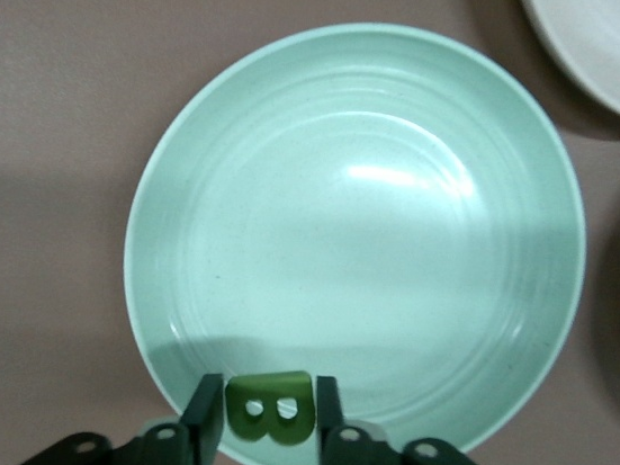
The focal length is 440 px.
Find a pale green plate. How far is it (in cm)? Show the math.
Pixel: (356, 214)
Edge pixels: (137, 191), (583, 267)
Apparent size = sqrt((583 - 137)^2 + (267 - 191)^2) = 452 px
Real size: about 18.7 cm
Depth = focal length * real size / apparent size = 440 * 18.7 / 452 = 18.2 cm
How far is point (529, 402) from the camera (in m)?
0.230
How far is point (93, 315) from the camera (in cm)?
20.1
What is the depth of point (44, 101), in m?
0.184
